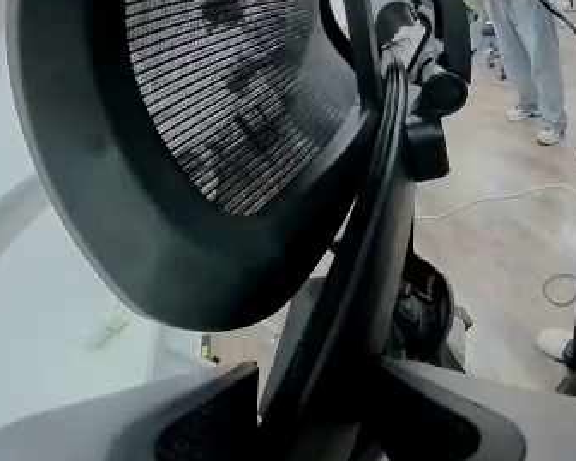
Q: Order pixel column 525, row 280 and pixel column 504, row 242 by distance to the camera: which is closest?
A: Pixel column 525, row 280.
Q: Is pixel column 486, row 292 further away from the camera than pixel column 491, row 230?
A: No.
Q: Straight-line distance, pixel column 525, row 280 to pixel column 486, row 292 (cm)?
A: 17.5 cm.
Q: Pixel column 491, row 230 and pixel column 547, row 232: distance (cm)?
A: 26.7 cm.
